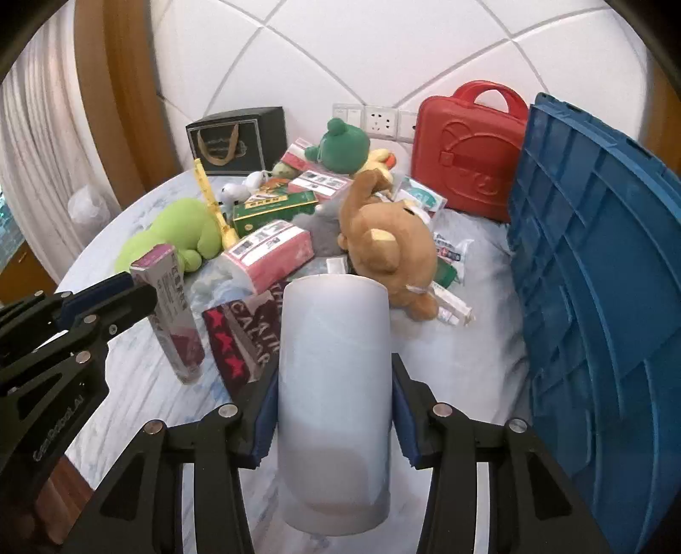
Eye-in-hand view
Is pixel <234, 388> less than 40 cm from the camera? Write 1 for yes and 0 for no. Answer: 1
Is pixel <299, 456> less than 16 cm from the camera? Write 1 for yes and 0 for no. Answer: 1
Is pixel <299, 247> less than 64 cm from the camera? Write 1 for yes and 0 for no. Answer: 1
Is pixel <334, 370> less than 3.5 cm from the camera? Write 1 for yes and 0 for no. Answer: 0
Is pixel <371, 214> less than 10 cm from the camera? Write 1 for yes and 0 for no. Answer: 0
Is pixel <384, 484> less than 5.3 cm from the camera? Write 1 for yes and 0 for no. Answer: 0
Looking at this photo, what's the depth of pixel <535, 342>? I need it in cm. Answer: Roughly 22 cm
Report the point-to-point distance between pixel <234, 388> and pixel <334, 370>. I need it in cm. Answer: Roughly 23 cm
